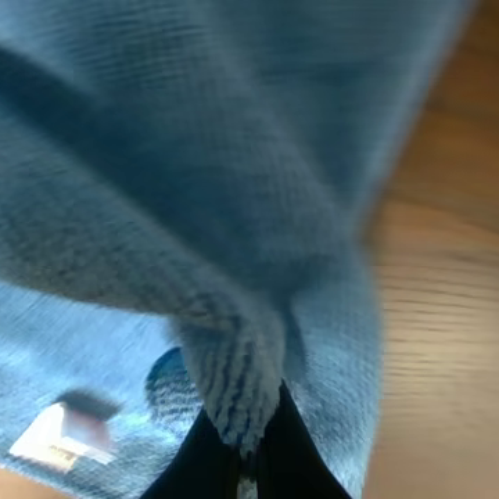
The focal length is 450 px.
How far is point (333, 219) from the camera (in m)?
0.141
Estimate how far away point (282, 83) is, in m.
0.118
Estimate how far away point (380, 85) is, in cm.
12.4
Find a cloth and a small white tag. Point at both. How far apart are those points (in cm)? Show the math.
Cloth: pixel (99, 164), depth ~ 11.3 cm
Small white tag: pixel (67, 434), depth ~ 14.4 cm
Offset across the image ~ 8.4 cm
Depth offset = 14.4 - 11.3 = 3.1 cm
Straight-line distance = sqrt(offset across the image**2 + depth offset**2) = sqrt(8.4**2 + 3.1**2) = 9.0 cm
